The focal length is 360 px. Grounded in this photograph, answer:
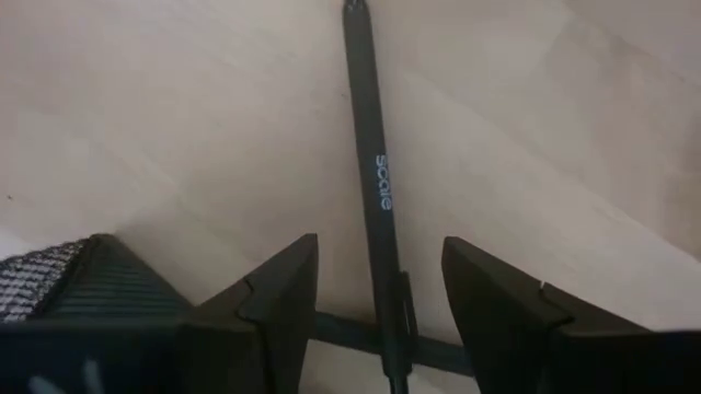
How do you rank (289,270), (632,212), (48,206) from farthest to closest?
(48,206)
(632,212)
(289,270)

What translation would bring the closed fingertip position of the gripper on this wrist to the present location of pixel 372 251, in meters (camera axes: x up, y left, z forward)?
(0.001, 0.003, 0.008)

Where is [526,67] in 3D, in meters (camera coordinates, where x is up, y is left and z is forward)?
(0.045, -0.060, 0.121)

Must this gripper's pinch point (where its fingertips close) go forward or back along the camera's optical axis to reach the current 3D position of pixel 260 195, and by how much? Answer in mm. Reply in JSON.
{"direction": "forward", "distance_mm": 23}

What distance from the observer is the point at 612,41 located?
0.388 feet

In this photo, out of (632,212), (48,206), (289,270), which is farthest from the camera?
(48,206)

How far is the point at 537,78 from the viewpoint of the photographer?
0.398 ft

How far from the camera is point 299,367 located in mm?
82

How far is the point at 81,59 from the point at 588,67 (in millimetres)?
185

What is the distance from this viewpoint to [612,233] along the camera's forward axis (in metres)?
0.121

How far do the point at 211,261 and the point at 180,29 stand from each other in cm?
8.8

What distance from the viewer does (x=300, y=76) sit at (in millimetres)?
129

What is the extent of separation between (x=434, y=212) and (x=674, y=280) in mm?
84

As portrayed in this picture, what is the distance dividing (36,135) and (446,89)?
159 millimetres

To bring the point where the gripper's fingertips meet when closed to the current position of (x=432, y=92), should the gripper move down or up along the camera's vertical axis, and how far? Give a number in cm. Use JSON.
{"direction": "up", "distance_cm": 5.5}

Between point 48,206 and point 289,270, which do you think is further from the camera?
point 48,206

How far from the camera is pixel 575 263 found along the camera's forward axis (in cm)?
12.3

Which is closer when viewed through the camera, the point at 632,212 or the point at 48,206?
the point at 632,212

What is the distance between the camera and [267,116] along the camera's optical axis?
131 mm

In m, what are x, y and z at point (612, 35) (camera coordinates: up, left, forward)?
(0.054, -0.088, 0.118)

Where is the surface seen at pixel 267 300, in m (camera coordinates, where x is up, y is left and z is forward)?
(-0.019, 0.015, 0.065)

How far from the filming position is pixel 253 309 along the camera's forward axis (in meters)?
0.062

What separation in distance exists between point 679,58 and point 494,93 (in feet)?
0.197

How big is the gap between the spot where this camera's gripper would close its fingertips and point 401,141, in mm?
43

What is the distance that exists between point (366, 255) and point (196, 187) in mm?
69

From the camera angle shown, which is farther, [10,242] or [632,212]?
[10,242]

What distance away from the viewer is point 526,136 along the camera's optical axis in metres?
0.123
